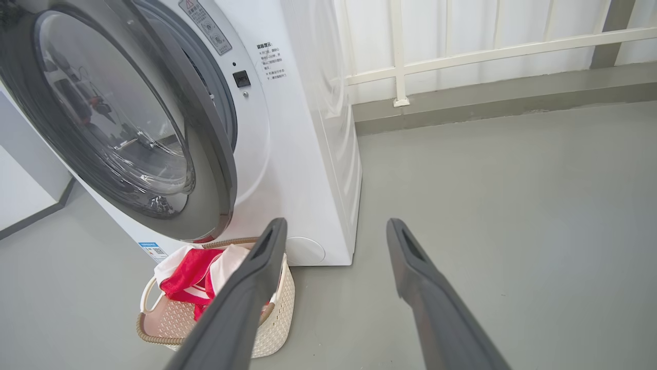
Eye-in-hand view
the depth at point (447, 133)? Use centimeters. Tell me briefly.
Seen from the camera, point (447, 133) lies at a depth of 102.6 cm.
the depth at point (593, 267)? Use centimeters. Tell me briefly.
Seen from the camera, point (593, 267) lies at a depth of 46.1 cm.
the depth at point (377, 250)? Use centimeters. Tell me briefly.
Seen from the camera, point (377, 250) lies at a depth of 63.2 cm.
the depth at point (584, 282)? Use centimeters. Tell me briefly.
Seen from the camera, point (584, 282) lies at a depth of 44.5 cm.
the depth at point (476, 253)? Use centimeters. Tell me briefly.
Seen from the camera, point (476, 253) lies at a depth of 55.5 cm.
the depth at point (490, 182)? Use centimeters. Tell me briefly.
Seen from the camera, point (490, 182) lies at a depth of 73.0 cm.
